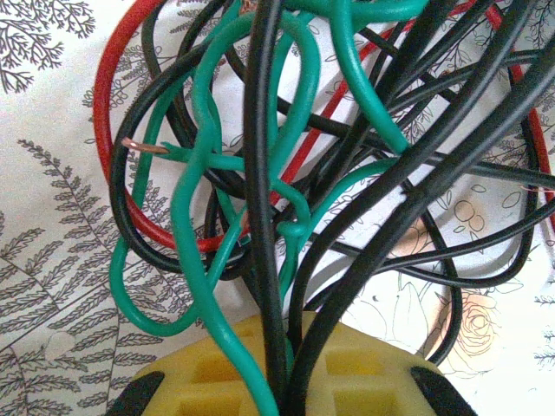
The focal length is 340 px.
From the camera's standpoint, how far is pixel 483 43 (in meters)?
0.146

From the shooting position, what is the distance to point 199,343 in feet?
0.247

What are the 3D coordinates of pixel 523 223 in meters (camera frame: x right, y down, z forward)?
(0.083, 0.005, 0.114)

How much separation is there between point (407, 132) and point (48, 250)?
0.122m

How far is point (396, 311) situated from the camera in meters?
0.108

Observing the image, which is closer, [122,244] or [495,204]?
[122,244]

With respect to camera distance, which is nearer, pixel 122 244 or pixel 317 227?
pixel 122 244

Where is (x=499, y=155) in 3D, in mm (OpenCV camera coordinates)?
(87, -21, 133)

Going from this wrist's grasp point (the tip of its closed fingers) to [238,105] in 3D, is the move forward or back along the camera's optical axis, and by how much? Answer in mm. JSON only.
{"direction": "forward", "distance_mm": 20}

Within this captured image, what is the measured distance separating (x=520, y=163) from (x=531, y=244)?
0.112 ft

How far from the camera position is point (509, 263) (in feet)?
0.400

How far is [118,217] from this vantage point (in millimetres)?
80

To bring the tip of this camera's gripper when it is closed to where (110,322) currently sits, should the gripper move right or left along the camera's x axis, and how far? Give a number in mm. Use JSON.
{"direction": "left", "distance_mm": 47}

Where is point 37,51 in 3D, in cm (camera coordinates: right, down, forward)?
(-7.5, -4.8, 10.3)

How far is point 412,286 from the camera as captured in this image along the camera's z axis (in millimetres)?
111

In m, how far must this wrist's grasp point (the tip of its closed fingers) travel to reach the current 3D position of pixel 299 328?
0.021

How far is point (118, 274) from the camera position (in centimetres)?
8.5

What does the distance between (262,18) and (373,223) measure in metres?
0.082

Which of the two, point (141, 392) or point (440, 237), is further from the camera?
point (440, 237)

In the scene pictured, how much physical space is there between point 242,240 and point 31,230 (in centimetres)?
5.7

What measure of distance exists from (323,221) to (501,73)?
0.356 feet

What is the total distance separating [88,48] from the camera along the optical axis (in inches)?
4.21

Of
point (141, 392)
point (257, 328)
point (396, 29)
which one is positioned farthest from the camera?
point (396, 29)

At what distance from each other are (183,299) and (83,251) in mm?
30

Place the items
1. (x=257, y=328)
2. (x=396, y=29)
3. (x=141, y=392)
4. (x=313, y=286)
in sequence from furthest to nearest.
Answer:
(x=396, y=29), (x=313, y=286), (x=257, y=328), (x=141, y=392)

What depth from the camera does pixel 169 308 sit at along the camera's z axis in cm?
9.4

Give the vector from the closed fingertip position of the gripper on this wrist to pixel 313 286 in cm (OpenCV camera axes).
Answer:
(0.8, -1.0, 1.0)
